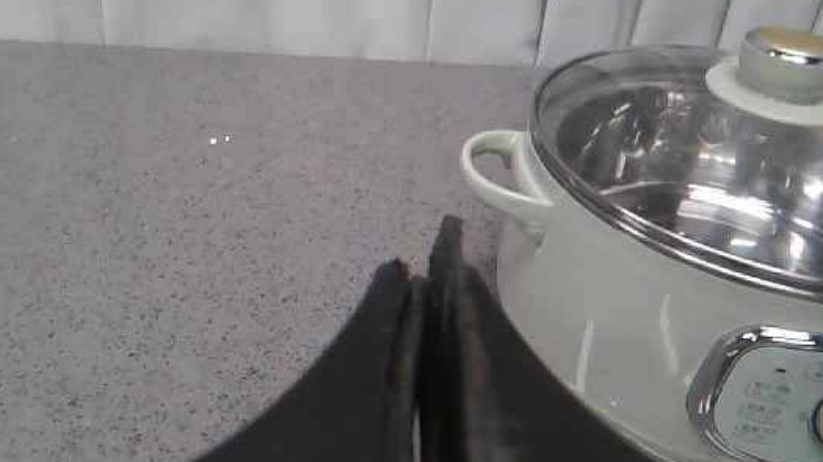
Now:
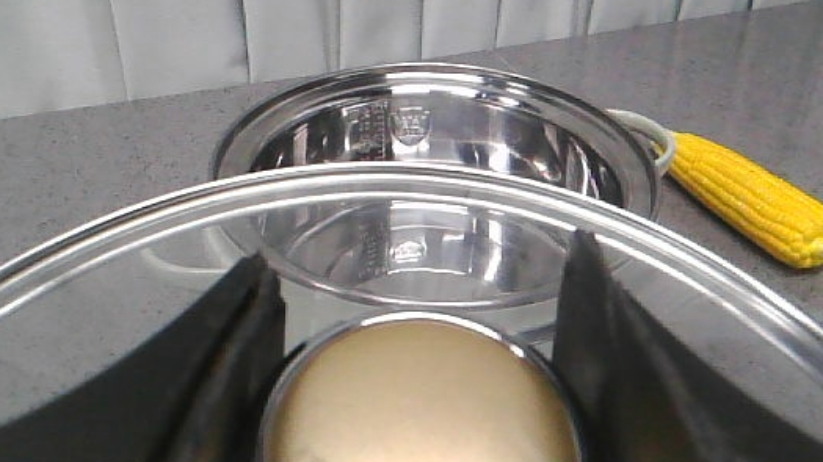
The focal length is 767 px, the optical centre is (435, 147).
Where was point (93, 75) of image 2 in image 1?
[402, 33]
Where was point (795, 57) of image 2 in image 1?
out of view
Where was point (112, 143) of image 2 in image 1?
[408, 95]
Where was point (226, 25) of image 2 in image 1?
[528, 7]
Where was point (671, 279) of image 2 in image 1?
out of view
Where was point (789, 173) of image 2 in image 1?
out of view
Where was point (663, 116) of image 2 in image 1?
out of view
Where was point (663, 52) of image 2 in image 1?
out of view
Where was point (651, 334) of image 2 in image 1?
on the gripper
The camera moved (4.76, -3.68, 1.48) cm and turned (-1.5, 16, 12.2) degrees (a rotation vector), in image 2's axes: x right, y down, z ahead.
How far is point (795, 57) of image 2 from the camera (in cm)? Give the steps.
Same point in image 1: out of view, so can't triangulate
Depth by eye ≈ 89.7 cm
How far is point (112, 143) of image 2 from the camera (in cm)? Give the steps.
Same point in image 1: (408, 95)
Lens distortion: small
Without the rotation = (408, 95) rotated by (1.5, -16, -12.2) degrees = (173, 102)
Disparity in x = 173 - 112 = 61 px
Pixels from centre = 173 - 435 = -262 px
Depth = (focal length × move right - pixels from centre × move ahead) / disparity = (767 × 4.76 - (-262) × 1.48) / 61 = (3650.92 - (-387.76)) / 61 = 4038.68 / 61 = 66.2 cm
